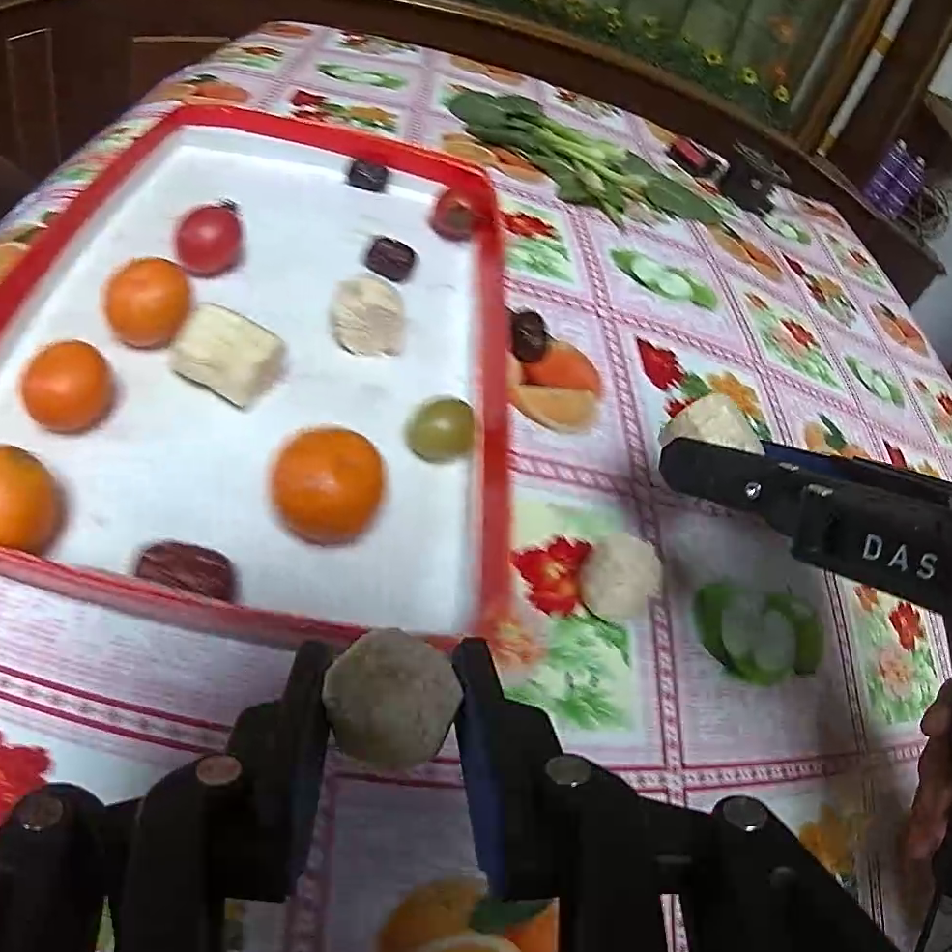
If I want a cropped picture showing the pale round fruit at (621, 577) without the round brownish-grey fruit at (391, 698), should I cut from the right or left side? left
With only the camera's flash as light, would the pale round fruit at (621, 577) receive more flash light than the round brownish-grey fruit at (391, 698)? no
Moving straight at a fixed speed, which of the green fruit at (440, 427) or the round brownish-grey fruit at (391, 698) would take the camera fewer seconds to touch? the round brownish-grey fruit
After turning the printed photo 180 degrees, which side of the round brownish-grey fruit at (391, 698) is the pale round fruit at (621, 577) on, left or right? left
